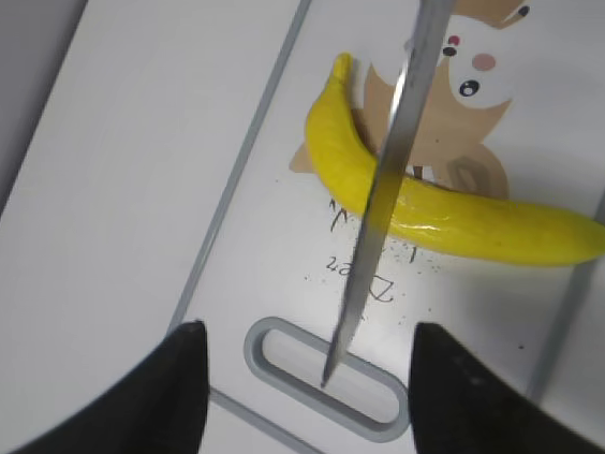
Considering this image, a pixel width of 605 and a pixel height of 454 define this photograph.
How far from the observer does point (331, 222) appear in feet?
1.110

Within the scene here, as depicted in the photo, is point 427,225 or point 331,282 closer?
point 427,225

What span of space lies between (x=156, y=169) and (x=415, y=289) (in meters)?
0.212

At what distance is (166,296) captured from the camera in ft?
1.243

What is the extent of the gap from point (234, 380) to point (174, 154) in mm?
170

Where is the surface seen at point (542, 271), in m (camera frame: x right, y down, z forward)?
(0.132, 0.024, 0.293)

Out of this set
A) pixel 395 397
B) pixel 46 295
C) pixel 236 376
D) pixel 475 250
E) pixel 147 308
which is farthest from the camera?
pixel 46 295

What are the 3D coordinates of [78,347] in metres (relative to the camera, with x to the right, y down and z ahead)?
(-0.170, 0.091, 0.402)

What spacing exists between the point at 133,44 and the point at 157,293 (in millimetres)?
199

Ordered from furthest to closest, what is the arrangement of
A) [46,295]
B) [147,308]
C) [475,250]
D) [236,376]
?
[46,295] → [147,308] → [236,376] → [475,250]

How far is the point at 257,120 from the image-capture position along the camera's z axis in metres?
0.366

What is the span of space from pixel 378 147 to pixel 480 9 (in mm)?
104

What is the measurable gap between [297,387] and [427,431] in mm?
234

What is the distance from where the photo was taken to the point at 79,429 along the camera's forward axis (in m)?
0.075

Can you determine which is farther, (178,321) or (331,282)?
(178,321)

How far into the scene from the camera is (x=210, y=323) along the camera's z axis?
1.180 feet

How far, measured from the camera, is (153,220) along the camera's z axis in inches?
15.42

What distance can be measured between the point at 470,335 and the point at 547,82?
6.00 inches

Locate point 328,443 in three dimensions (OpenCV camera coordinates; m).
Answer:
(0.016, 0.131, 0.322)

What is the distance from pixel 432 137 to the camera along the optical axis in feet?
1.055

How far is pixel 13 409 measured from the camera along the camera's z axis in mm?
417

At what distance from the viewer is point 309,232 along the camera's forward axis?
0.343m
